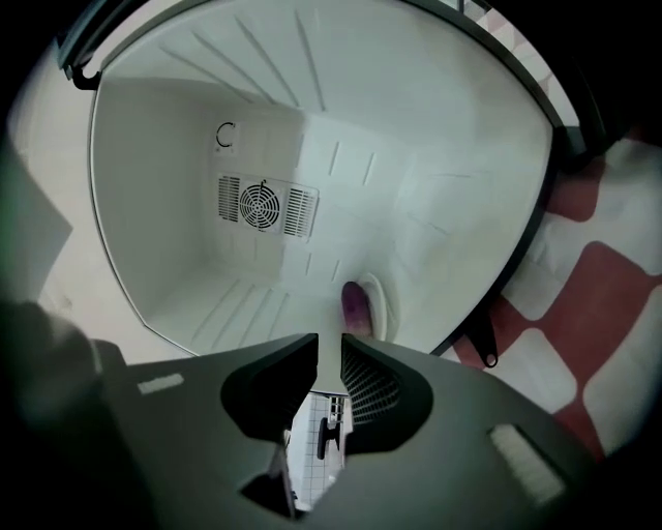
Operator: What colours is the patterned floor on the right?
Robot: The patterned floor is red and white.
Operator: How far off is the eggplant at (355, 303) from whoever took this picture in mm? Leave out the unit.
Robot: 286
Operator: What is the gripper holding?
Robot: The gripper does not appear to be holding anything.
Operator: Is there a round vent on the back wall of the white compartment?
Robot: Yes, there is a round vent on its back wall.
